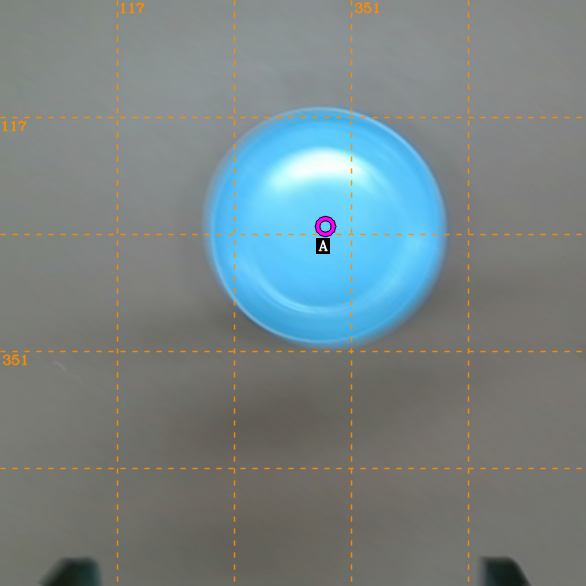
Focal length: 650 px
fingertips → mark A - 0.430 metres
